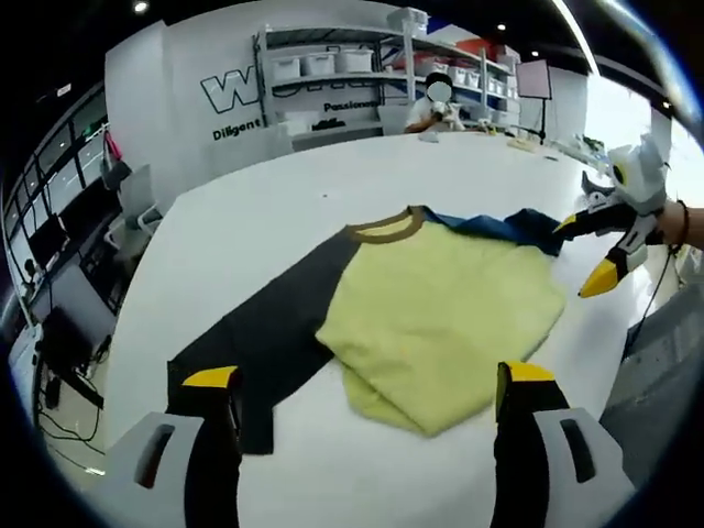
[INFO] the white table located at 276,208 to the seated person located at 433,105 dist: 1445 mm
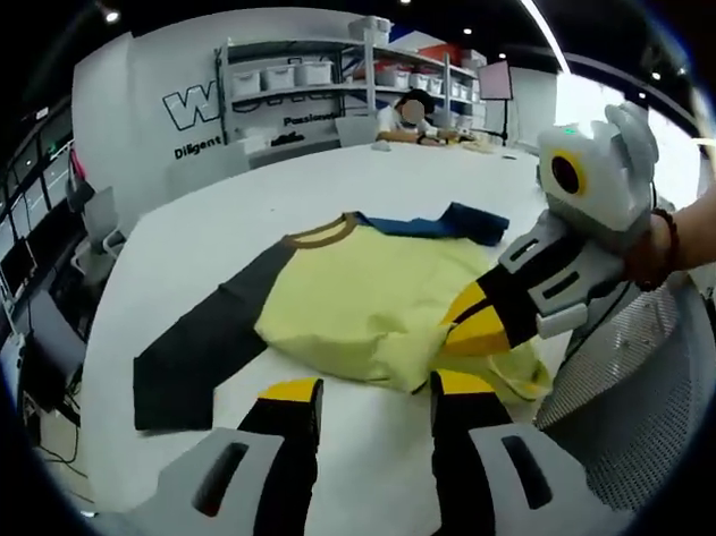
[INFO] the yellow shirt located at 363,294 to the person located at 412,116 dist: 1604 mm
